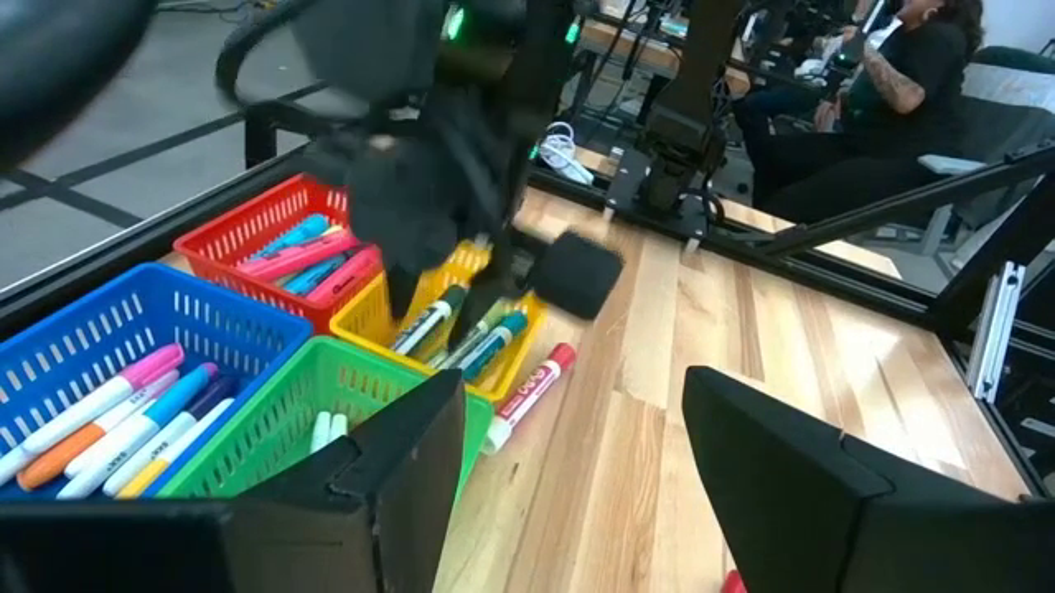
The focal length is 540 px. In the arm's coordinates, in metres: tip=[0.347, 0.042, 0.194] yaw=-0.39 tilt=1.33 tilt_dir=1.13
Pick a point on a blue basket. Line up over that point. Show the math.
Blue basket: pixel (99, 356)
Going straight down, the gripper lands: below the picture
Gap right in the picture ≈ -0.227 m
Gap up in the picture ≈ 0.150 m
Picture right, in the arm's axes = (cos(yaw), sin(yaw)) = (cos(-0.39), sin(-0.39)) = (0.925, -0.380)
Picture up, in the arm's axes = (-sin(yaw), cos(yaw)) = (0.380, 0.925)
Move = gap right × picture right + gap up × picture up = -0.227 × (0.925, -0.380) + 0.150 × (0.380, 0.925) = (-0.153, 0.225) m
Target = tip + move = (0.347, 0.042) + (-0.153, 0.225) = (0.194, 0.267) m
Length of the move = √((-0.153)² + 0.225²) = 0.272 m
Lined up before the move (within 0.02 m)? 0.272 ≥ 0.02, so no
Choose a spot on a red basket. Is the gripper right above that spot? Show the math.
Red basket: pixel (271, 247)
Going straight down, the gripper lands: below the picture
Gap right in the picture ≈ -0.184 m
Gap up in the picture ≈ 0.284 m
Picture right, in the arm's axes = (cos(yaw), sin(yaw)) = (cos(-0.39), sin(-0.39)) = (0.925, -0.380)
Picture up, in the arm's axes = (-sin(yaw), cos(yaw)) = (0.380, 0.925)
Move = gap right × picture right + gap up × picture up = -0.184 × (0.925, -0.380) + 0.284 × (0.380, 0.925) = (-0.062, 0.333) m
Target = tip + move = (0.347, 0.042) + (-0.062, 0.333) = (0.285, 0.375) m
Length of the move = √((-0.062)² + 0.333²) = 0.339 m
Lined up (within 0.02 m)? 0.339 ≥ 0.02, so no
